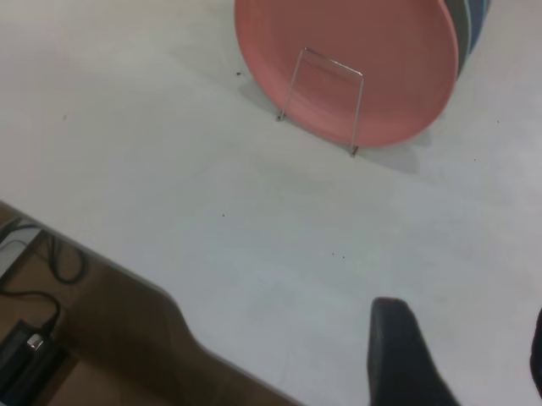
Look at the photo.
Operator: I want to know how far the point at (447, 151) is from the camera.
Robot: Approximately 514 mm
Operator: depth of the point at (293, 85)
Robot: Approximately 515 mm
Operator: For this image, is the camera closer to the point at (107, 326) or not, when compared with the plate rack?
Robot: No
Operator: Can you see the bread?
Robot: No
